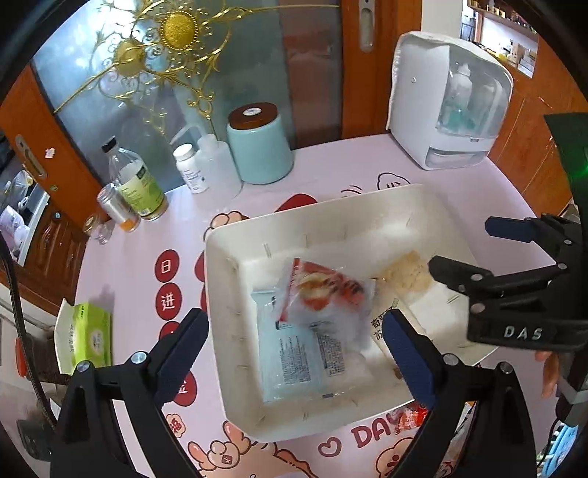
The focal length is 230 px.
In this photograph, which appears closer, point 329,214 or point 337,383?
point 337,383

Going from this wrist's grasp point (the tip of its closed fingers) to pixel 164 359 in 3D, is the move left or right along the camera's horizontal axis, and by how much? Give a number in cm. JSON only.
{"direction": "left", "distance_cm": 4.8}

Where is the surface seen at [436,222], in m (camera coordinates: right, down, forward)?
(0.201, -0.037, 0.270)

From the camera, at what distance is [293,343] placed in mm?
241

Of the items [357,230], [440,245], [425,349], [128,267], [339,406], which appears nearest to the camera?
[425,349]

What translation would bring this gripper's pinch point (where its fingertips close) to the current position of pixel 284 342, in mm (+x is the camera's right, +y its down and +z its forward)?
(-9, 72, 113)

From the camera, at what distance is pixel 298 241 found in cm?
32.0

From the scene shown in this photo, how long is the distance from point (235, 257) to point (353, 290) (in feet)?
0.56

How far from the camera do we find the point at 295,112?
1.450 feet

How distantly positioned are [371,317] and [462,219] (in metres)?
0.28

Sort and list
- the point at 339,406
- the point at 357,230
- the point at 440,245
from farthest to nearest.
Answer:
the point at 357,230
the point at 440,245
the point at 339,406

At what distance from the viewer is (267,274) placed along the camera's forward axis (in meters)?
0.32

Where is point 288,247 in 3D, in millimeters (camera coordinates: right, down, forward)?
(-6, -2, 328)

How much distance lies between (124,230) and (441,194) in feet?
2.20

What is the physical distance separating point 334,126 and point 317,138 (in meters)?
0.05

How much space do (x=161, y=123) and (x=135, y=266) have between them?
11.54 inches

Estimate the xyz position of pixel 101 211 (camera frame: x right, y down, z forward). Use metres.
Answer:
(-0.472, -0.093, 0.405)

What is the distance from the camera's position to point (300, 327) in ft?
0.82

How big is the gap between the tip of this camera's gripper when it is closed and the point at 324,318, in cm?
10.5

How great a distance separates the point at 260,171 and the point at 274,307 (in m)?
0.25

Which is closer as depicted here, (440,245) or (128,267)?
(440,245)

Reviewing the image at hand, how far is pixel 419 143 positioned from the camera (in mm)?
362

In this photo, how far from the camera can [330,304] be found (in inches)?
8.66

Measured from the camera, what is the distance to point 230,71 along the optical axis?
0.32m

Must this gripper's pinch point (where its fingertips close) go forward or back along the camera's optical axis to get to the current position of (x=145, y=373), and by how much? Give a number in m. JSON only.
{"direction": "back", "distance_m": 0.072}

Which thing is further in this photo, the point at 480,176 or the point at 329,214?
the point at 480,176

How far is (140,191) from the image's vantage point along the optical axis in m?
0.34
